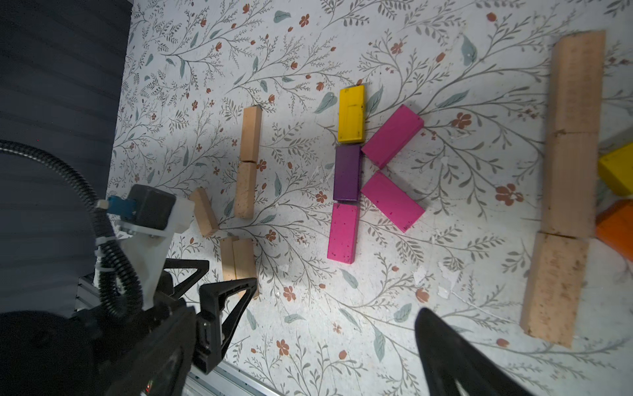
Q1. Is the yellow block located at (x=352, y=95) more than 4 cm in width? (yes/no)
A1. No.

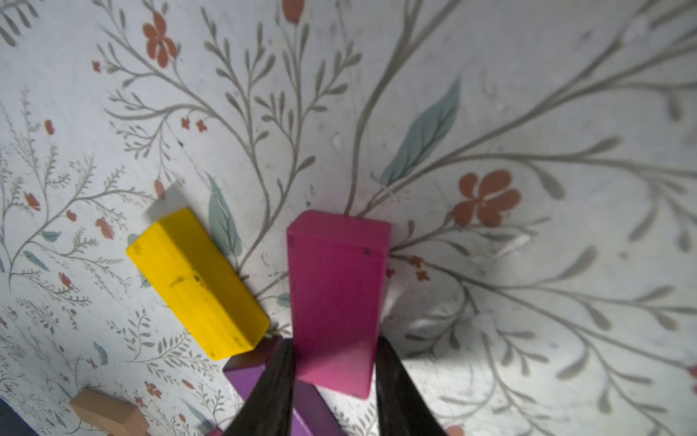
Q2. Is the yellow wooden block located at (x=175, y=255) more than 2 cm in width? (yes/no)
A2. Yes.

